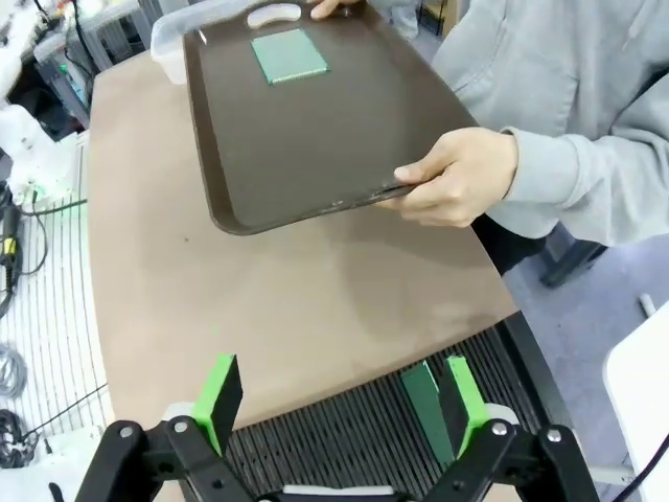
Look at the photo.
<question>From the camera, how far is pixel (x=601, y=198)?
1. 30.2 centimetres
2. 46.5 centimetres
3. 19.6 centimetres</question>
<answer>1</answer>
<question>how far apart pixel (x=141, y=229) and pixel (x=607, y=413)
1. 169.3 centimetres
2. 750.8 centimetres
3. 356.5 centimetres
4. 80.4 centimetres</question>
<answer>1</answer>
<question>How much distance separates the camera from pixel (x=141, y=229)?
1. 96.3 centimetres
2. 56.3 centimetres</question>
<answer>2</answer>
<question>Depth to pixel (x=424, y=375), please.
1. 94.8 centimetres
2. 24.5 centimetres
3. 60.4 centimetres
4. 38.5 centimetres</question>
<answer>4</answer>
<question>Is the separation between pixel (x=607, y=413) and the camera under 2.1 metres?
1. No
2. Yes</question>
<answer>2</answer>
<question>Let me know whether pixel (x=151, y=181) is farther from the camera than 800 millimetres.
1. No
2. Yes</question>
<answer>1</answer>
